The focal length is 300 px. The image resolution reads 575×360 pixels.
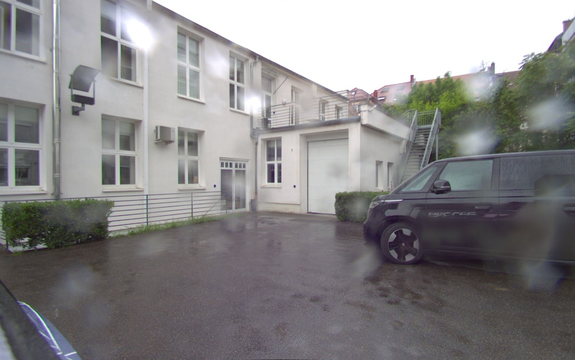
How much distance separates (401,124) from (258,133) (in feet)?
25.3

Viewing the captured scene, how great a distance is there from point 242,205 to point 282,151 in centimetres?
349

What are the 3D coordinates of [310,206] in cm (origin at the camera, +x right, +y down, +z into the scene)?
(130, 129, 1433)

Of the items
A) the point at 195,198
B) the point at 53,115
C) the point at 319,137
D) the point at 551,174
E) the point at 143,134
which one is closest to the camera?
the point at 551,174

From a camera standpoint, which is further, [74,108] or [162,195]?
[162,195]

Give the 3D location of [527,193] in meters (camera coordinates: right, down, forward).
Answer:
(3.65, 0.21, 4.46)

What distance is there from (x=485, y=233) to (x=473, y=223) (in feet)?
0.71

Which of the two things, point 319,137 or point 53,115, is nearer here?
point 53,115

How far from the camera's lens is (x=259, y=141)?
15298 millimetres

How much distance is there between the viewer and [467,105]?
19.5 m

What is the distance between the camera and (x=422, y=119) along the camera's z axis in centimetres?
2063

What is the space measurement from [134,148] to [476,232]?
10593mm

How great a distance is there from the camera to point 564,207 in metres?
4.16

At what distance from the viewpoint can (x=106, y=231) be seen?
7075 mm

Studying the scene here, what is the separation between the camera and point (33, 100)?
817cm

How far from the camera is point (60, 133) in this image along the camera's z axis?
28.3ft

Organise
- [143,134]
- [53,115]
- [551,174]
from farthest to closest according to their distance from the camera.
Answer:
[143,134]
[53,115]
[551,174]

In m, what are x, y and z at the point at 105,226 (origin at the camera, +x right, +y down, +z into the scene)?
(-4.21, 1.09, 7.10)

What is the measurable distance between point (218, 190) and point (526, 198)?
11.2 meters

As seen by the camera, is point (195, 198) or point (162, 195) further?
point (195, 198)

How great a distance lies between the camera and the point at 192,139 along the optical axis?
13.2 metres

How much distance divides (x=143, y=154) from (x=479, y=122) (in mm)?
15759

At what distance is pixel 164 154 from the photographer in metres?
11.4
